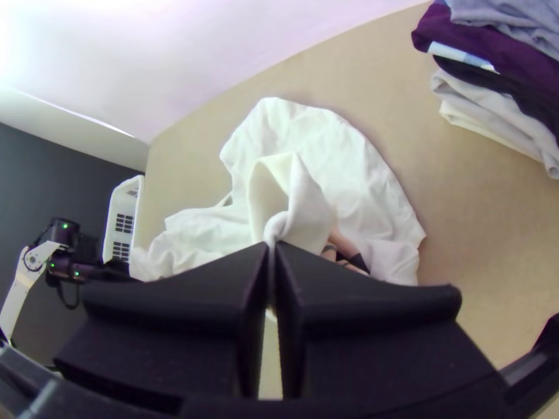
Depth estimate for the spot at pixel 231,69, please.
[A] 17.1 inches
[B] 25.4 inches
B
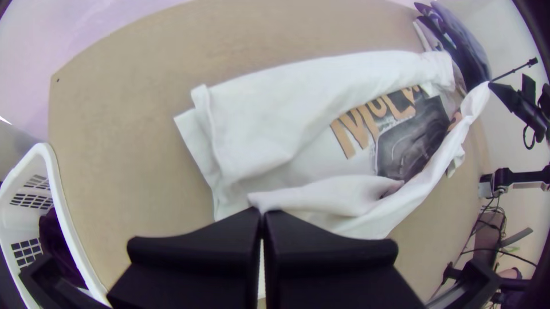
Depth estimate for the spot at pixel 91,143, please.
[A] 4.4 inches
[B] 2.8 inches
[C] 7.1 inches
C
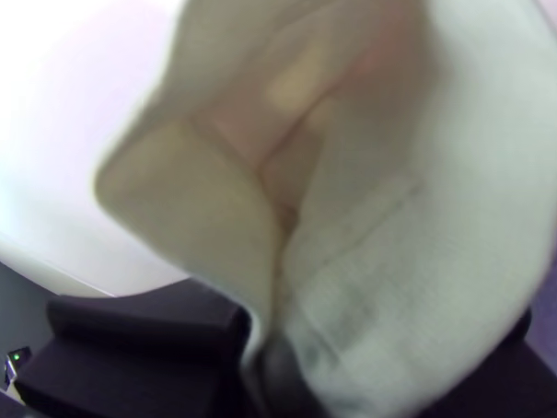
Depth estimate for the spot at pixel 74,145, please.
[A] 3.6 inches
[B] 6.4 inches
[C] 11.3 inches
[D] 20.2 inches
D
